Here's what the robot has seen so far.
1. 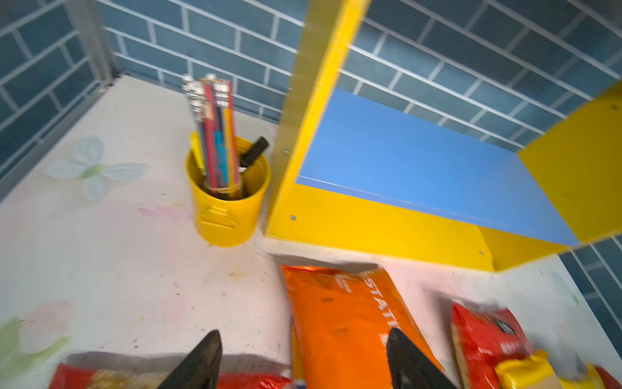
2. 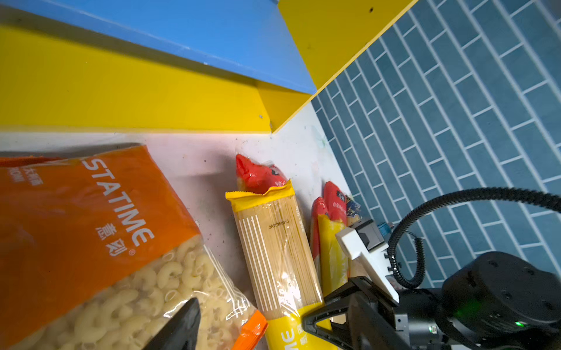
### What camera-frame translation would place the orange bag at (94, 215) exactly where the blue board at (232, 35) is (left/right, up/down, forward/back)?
Right by 9.6 centimetres / up by 21.2 centimetres / forward by 9.6 centimetres.

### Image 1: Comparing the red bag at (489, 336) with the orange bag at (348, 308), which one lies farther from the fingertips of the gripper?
The red bag.

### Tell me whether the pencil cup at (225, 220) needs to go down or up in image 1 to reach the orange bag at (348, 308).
Down.

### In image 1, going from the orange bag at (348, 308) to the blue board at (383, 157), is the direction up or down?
Up.

